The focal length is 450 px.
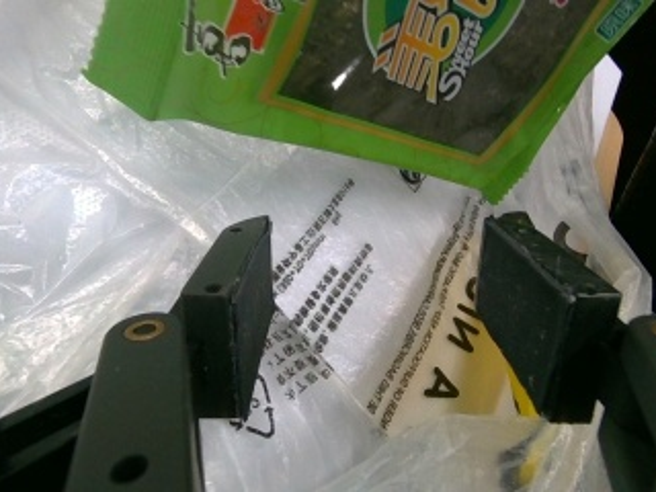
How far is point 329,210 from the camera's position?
16.4 cm

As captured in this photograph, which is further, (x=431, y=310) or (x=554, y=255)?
(x=431, y=310)

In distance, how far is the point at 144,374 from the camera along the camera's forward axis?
0.06 metres

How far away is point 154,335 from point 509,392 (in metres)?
0.16

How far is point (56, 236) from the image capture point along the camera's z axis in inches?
4.34

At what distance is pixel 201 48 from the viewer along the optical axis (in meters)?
0.11

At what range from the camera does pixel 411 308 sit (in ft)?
0.55

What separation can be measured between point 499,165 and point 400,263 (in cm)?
5.4

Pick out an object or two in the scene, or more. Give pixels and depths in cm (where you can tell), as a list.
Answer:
- clear plastic bag [52, 206]
- green snack packet [390, 70]: 13.3 cm

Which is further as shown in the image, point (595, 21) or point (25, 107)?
point (595, 21)

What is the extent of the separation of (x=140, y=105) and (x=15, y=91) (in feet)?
0.11

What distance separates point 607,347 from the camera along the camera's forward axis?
0.233 feet

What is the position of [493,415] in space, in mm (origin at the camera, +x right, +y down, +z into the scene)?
(65, 66, 173)

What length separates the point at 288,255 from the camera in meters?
0.15

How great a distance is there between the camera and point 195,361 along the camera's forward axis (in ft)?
0.25

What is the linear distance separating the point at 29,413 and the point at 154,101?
80 millimetres

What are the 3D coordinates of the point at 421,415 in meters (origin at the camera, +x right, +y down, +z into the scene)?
(0.033, 0.059, 0.155)

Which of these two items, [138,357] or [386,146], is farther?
[386,146]
